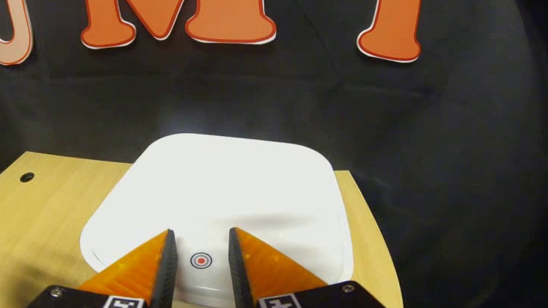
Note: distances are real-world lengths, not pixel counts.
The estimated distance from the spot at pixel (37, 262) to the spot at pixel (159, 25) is 59.7 centimeters.
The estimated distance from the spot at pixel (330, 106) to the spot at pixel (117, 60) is 43.2 centimeters.
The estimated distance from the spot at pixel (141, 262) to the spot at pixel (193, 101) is 39.3 centimeters.
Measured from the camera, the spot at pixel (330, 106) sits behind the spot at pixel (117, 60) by 14.8 centimeters.
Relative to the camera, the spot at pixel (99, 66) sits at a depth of 33.9 centimeters.
